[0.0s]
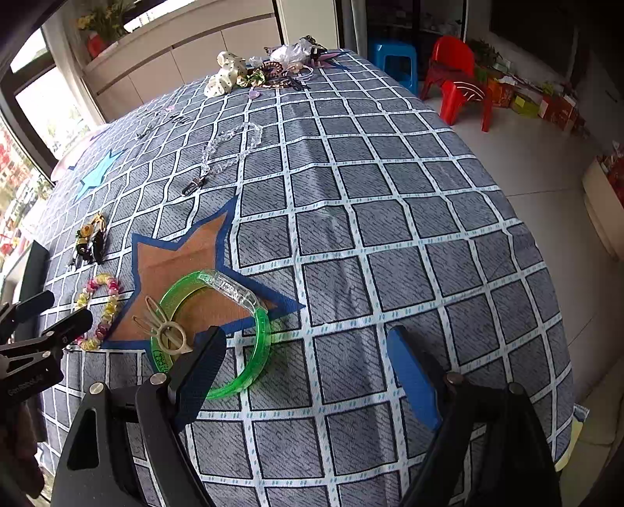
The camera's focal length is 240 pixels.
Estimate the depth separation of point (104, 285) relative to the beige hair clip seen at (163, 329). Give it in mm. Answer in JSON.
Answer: {"result_mm": 38}
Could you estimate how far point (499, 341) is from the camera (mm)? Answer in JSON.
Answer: {"result_mm": 105}
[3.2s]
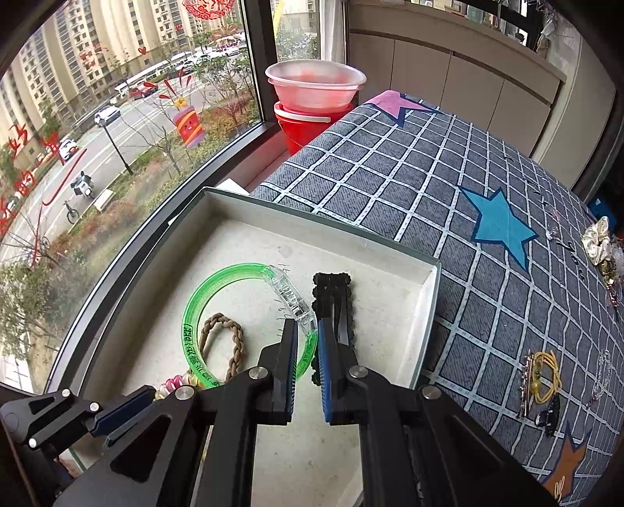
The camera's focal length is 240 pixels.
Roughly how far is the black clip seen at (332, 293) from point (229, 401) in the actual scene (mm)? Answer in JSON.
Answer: {"result_mm": 116}
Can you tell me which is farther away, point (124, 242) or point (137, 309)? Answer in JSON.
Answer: {"result": "point (124, 242)"}
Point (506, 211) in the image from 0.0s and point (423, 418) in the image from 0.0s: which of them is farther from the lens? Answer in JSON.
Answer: {"result": "point (506, 211) in the image from 0.0s"}
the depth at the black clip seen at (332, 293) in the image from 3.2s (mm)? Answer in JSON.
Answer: {"result_mm": 168}
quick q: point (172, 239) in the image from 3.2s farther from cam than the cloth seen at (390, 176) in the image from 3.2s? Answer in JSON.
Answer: {"result": false}
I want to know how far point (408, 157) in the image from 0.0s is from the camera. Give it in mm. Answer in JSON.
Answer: {"result_mm": 182}
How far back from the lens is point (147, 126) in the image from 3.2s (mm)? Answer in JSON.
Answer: {"result_mm": 560}
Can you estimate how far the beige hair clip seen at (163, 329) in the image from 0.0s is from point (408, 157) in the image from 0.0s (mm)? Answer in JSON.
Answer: {"result_mm": 227}
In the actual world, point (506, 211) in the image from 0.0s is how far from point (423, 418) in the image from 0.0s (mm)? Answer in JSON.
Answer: {"result_mm": 173}
